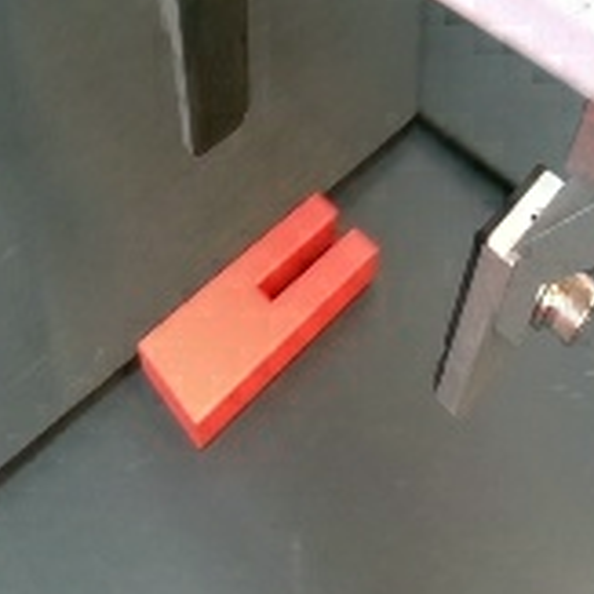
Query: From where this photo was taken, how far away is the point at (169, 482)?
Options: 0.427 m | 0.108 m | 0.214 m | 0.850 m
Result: 0.214 m
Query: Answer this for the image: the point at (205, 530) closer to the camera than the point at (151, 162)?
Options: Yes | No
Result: Yes
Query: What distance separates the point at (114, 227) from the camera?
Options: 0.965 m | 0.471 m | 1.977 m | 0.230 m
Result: 0.230 m
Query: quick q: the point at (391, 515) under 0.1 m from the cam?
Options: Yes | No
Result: No
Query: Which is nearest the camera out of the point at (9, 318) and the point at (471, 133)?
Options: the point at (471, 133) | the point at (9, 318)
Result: the point at (9, 318)
